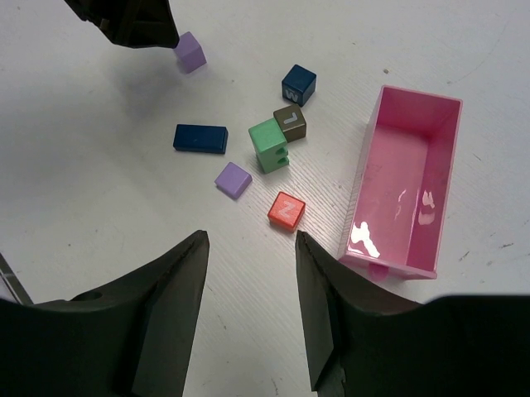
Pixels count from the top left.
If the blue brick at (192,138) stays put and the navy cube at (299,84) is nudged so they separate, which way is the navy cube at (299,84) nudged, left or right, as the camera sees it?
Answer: Right
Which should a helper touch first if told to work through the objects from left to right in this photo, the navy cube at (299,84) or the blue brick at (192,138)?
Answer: The blue brick
